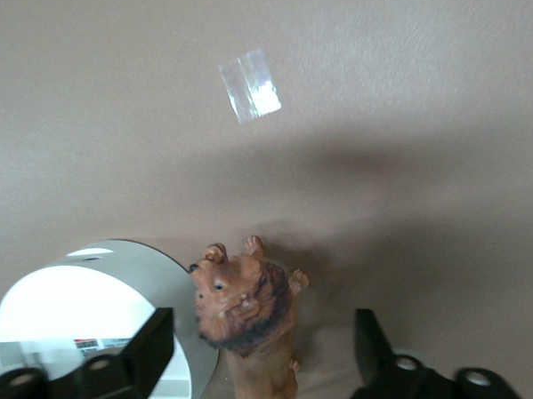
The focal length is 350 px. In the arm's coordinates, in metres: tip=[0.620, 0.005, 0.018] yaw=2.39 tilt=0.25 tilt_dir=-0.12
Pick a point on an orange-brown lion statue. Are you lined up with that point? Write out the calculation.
Orange-brown lion statue: at (248, 315)
Going straight down, the gripper lands at: (264, 319)
Error right in the picture ~ 0.005 m, after correcting for the viewing angle (in raw pixels, the point is left of the landing spot)
Error up in the picture ~ 0.028 m
Picture right, in the arm's axes = (cos(yaw), sin(yaw)) = (cos(2.39), sin(2.39)) = (-0.731, 0.683)
Picture up, in the arm's axes = (-sin(yaw), cos(yaw)) = (-0.683, -0.731)
Move = error right * picture right + error up * picture up = 0.005 * (-0.731, 0.683) + 0.028 * (-0.683, -0.731) = (-0.023, -0.017) m
Target = tip + move = (0.620, 0.005) + (-0.023, -0.017) = (0.597, -0.012) m
Length of the move = sqrt((-0.023)**2 + (-0.017)**2) = 0.029 m
Lined up (within 0.02 m)? 0.029 >= 0.02, so no
